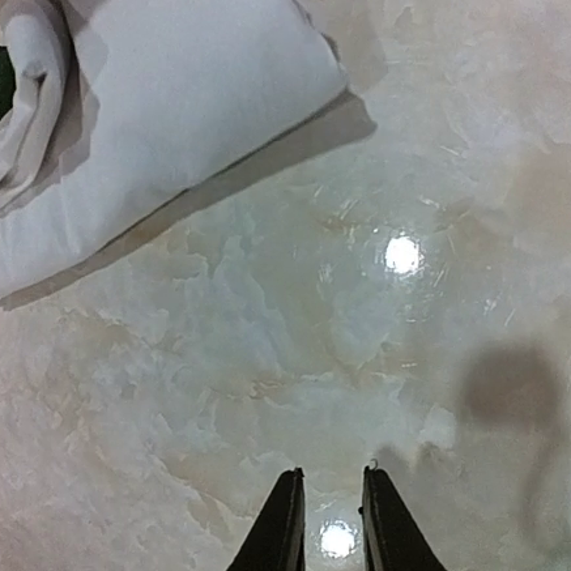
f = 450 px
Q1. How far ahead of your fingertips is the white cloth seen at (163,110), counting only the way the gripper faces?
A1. 11.2 cm

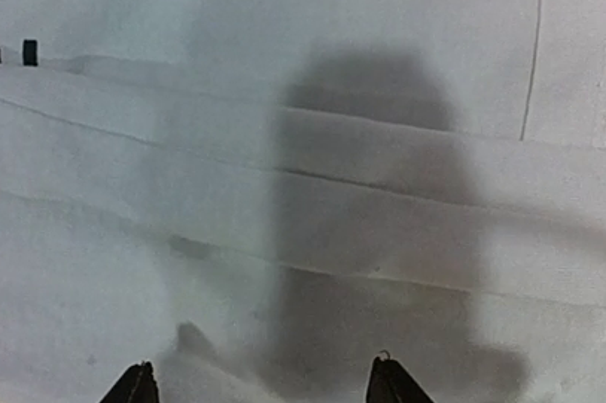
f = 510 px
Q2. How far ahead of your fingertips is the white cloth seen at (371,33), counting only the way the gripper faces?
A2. 4.6 cm

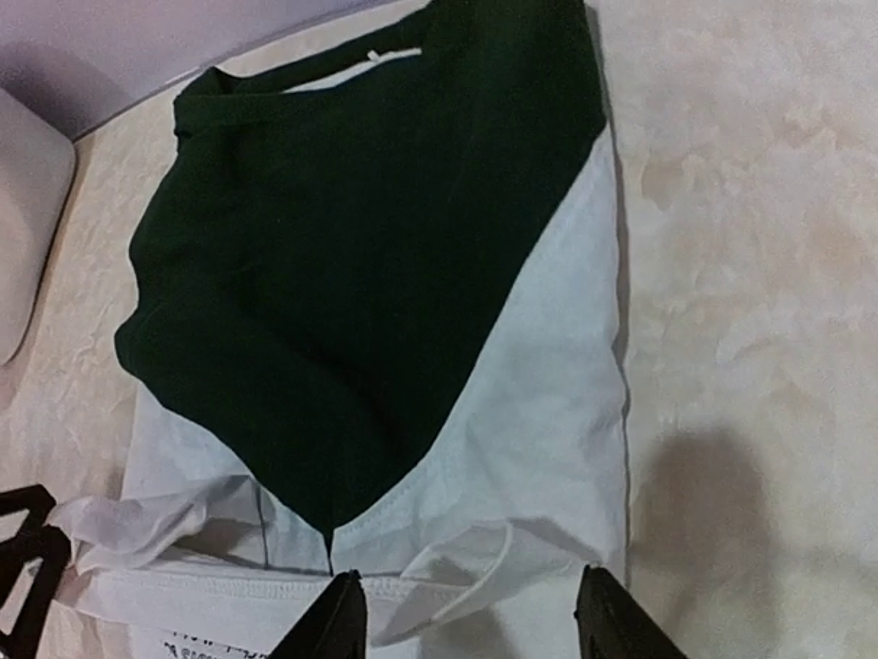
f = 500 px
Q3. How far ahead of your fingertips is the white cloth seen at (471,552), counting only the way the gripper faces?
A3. 3.3 cm

